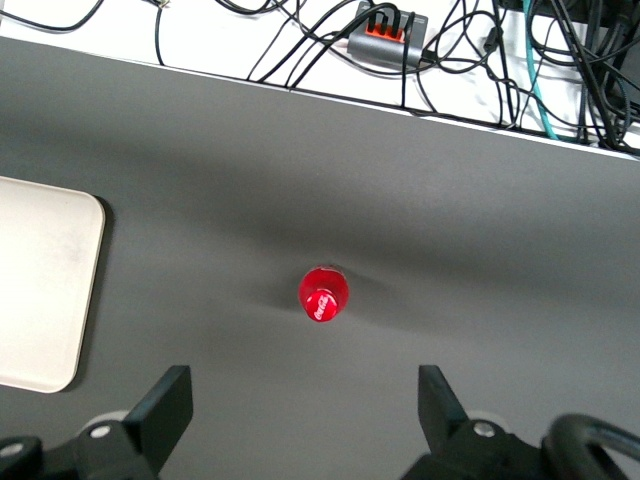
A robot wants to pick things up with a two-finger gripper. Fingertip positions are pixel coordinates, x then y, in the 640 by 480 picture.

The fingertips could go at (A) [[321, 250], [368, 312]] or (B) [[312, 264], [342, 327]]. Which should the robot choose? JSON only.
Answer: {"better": "B", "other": "slips"}

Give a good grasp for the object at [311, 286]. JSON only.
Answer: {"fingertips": [[292, 288], [350, 294]]}

